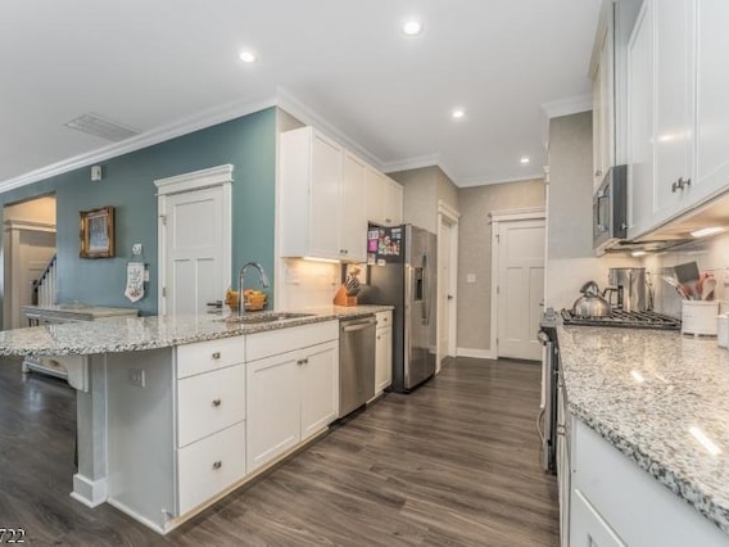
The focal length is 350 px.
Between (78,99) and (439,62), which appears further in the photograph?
(78,99)

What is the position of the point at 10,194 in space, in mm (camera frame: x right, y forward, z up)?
(-5623, 5607, 1257)

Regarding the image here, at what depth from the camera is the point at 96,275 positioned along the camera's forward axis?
4.44 meters

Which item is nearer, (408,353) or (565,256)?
(565,256)

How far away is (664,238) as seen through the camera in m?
1.74

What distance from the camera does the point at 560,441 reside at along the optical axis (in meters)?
1.61

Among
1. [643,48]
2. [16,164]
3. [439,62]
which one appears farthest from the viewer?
[16,164]

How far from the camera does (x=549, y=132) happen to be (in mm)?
3197

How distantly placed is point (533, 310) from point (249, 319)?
4091mm

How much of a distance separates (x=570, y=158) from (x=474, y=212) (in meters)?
2.37

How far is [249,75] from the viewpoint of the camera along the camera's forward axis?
2.78 meters

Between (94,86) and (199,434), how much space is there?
2998mm

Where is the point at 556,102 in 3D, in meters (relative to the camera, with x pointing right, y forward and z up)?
(1.69, 3.07, 1.50)

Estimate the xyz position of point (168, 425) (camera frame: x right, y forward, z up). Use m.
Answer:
(-0.91, 1.63, -0.71)

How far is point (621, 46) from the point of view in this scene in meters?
1.85

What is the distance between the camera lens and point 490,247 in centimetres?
528

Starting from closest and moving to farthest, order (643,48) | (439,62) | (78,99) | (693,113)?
(693,113)
(643,48)
(439,62)
(78,99)

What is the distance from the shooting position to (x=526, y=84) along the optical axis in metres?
2.84

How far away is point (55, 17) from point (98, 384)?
2.24 meters

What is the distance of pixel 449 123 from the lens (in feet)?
11.7

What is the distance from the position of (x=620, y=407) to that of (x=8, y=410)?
4.50 meters

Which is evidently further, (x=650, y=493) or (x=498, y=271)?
(x=498, y=271)

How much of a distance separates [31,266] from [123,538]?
22.2 ft
